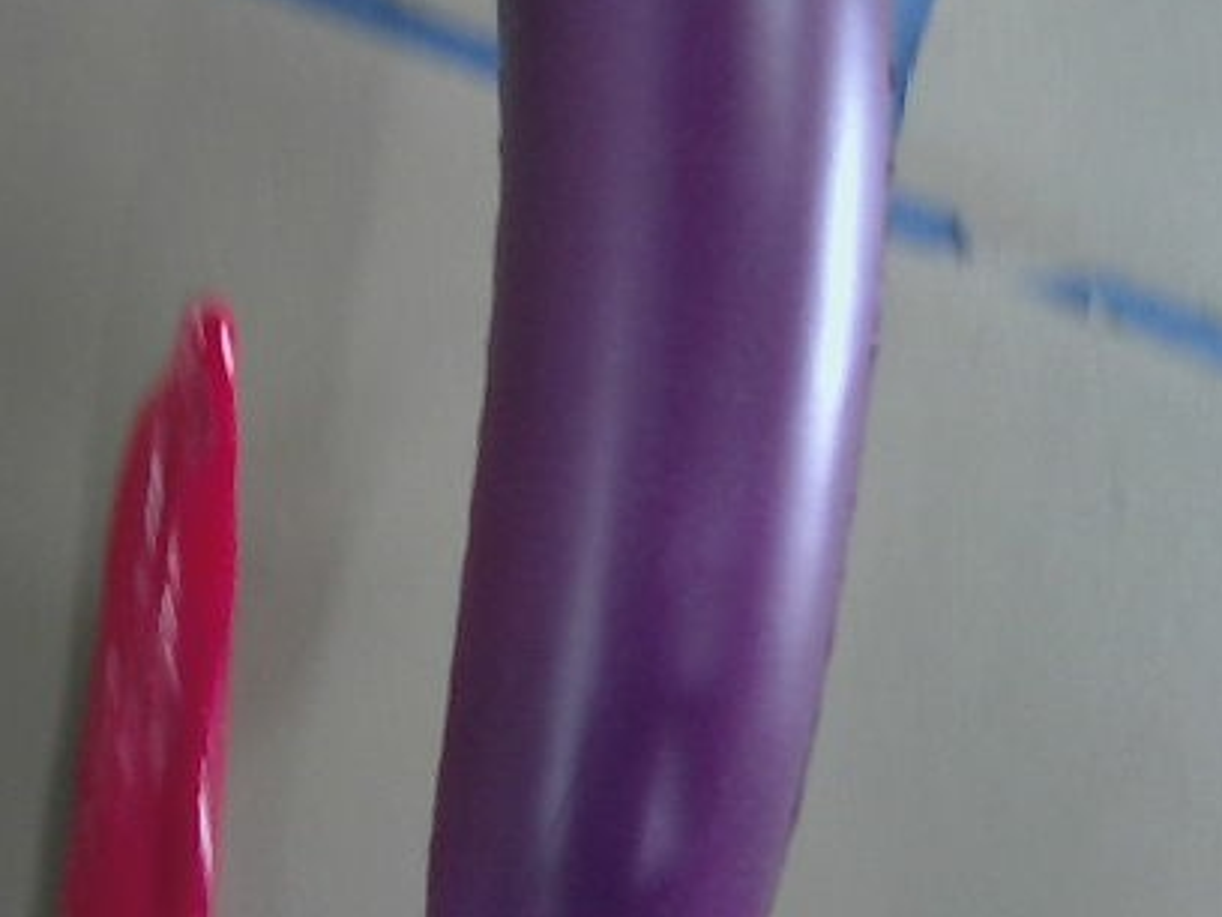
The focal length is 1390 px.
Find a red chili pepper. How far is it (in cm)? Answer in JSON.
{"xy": [136, 891], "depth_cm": 24.6}
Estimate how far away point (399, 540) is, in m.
0.28
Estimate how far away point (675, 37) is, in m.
0.12
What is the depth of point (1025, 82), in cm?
31.0
